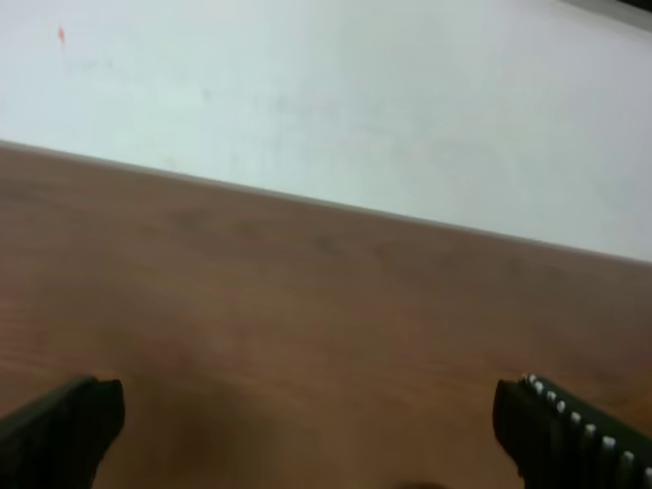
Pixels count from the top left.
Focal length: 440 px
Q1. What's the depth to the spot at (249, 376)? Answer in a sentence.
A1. The camera is separated from the spot at (249, 376) by 439 mm.

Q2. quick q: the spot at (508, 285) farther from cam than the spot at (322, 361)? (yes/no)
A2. yes

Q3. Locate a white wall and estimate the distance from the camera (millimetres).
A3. (322, 110), 621 mm

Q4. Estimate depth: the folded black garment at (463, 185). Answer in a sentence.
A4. There isn't a folded black garment in this view.

